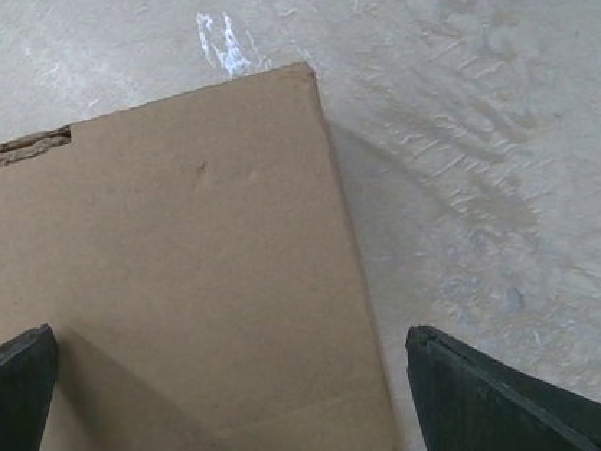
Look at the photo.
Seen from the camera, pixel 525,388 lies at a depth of 3.9 inches.
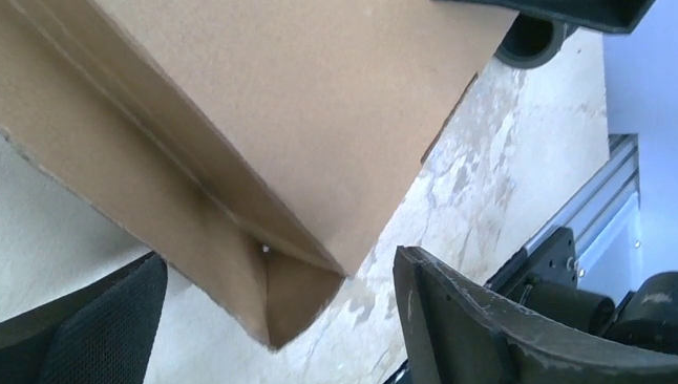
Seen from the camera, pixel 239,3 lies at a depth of 5.4 inches.
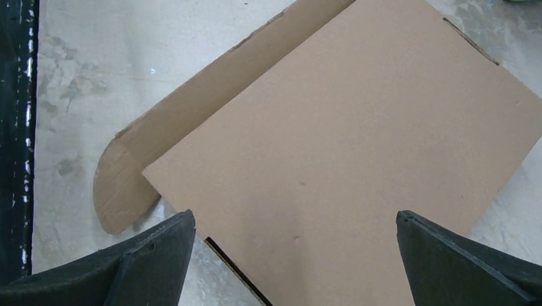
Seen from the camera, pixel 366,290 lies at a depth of 8.3 inches.
